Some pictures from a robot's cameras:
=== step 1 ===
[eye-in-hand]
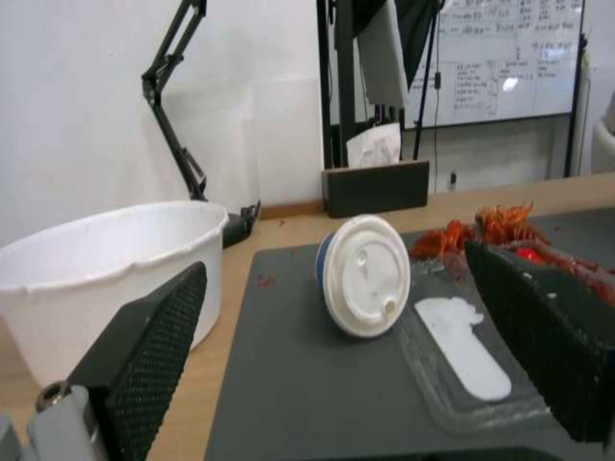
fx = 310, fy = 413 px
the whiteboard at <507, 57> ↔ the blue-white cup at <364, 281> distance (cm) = 284.9
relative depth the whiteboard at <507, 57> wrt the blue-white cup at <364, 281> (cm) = 213.9
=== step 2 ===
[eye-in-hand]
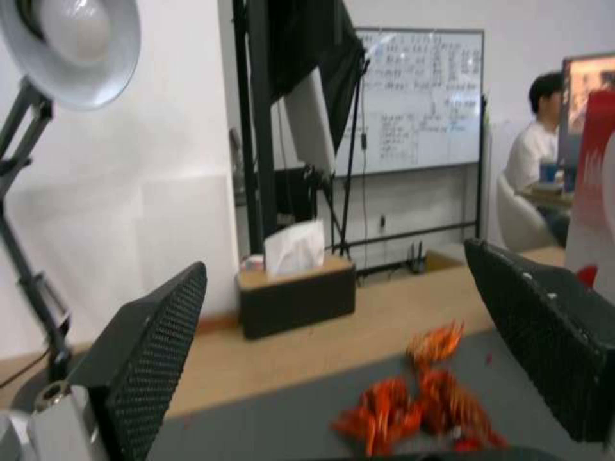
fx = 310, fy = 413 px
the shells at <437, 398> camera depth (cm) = 39.1
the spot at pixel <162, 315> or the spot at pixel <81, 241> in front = spot at pixel <162, 315>
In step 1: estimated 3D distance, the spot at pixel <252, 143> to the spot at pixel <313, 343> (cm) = 51.6
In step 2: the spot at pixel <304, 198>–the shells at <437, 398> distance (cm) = 191.5
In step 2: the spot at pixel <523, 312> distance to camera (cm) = 8.8
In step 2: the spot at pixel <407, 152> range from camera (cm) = 264.9
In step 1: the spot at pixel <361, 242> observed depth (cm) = 29.6
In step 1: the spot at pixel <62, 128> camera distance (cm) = 71.7
